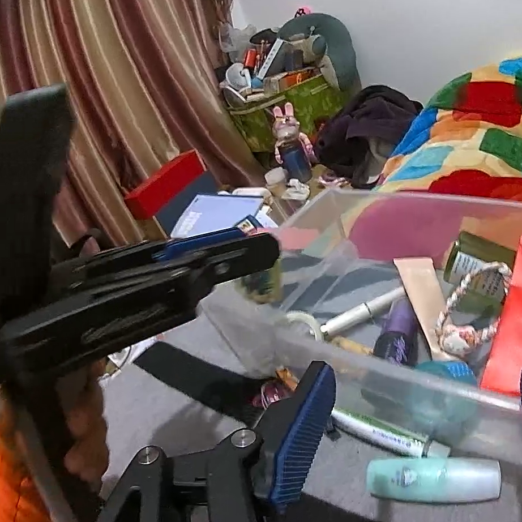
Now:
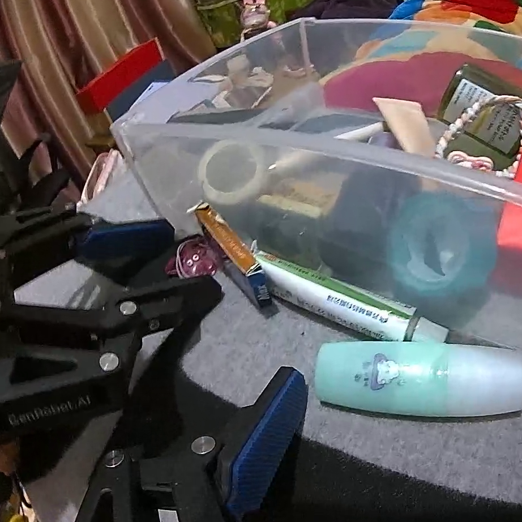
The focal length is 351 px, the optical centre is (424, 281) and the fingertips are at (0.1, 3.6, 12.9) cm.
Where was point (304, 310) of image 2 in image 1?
[357, 436]
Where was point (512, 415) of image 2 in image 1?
[492, 500]
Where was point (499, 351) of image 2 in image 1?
[481, 462]
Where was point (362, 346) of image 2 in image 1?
[395, 461]
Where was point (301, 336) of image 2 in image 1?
[357, 453]
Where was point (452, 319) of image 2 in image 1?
[454, 438]
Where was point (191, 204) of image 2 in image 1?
[266, 357]
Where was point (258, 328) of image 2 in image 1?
[328, 448]
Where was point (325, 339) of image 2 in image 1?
[373, 456]
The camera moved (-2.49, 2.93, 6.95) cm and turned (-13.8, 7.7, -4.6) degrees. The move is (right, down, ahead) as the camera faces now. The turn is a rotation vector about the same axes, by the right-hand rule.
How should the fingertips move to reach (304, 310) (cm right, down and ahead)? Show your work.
Match in image 1: (357, 436)
Lens distortion: too large to triangulate
Depth by eye ≈ 13.6 cm
Right of the camera ≈ -4.9 cm
Down from the camera ≈ 1.2 cm
From the fingertips = (right, down, depth) − fingertips = (-4.9, 1.2, 13.6) − (0.1, 3.6, 12.9) = (-5.0, -2.4, 0.7) cm
Would closing now pinch that exact spot? no
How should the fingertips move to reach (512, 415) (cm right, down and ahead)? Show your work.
Match in image 1: (492, 500)
Lens distortion: significant, but it mostly cancels in the depth
With the camera's turn undone = (492, 500) rotated by (13.8, -7.7, 4.6) degrees = (427, 396)
Disparity in x = 427 − 512 = -85 px
Pixels from centre = 427 − 424 = 3 px
Depth = (focal length × move right − pixels from centre × move ahead) / disparity = (351 × (-2.49) − 3 × 6.95) / (-85) = (-873.99 − 20.85) / (-85) = -894.84 / (-85) = 10.5 cm
Right of the camera ≈ 2.9 cm
Down from the camera ≈ 4.3 cm
From the fingertips = (right, down, depth) − fingertips = (2.9, 4.3, 10.5) − (0.1, 3.6, 12.9) = (2.8, 0.7, -2.4) cm
Would closing now pinch that exact spot? maybe
